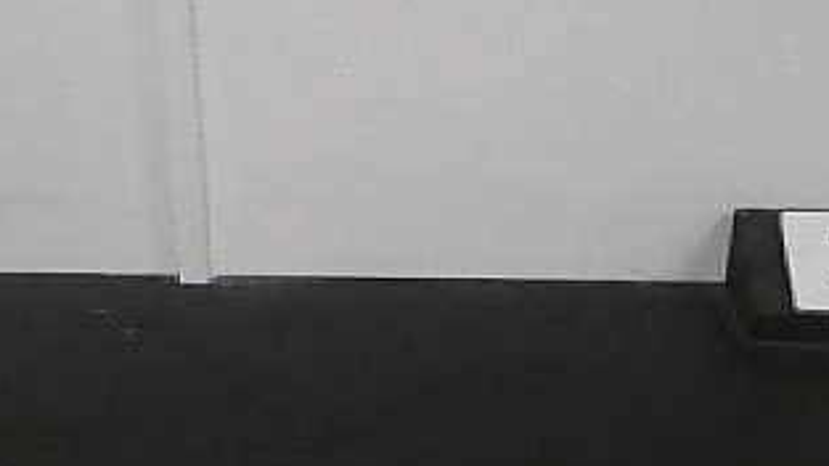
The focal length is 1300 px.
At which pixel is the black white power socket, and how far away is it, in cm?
(798, 276), 98.7 cm
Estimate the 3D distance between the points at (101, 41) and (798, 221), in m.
0.555
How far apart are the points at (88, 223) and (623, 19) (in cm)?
45.6
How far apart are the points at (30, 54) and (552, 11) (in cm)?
39.9
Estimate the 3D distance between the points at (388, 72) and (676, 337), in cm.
30.1
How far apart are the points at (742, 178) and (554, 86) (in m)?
0.169
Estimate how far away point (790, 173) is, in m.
1.025
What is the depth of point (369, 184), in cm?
104.3
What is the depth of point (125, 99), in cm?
101.2
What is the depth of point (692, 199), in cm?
103.2
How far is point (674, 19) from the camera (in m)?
0.971
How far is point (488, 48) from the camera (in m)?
0.990
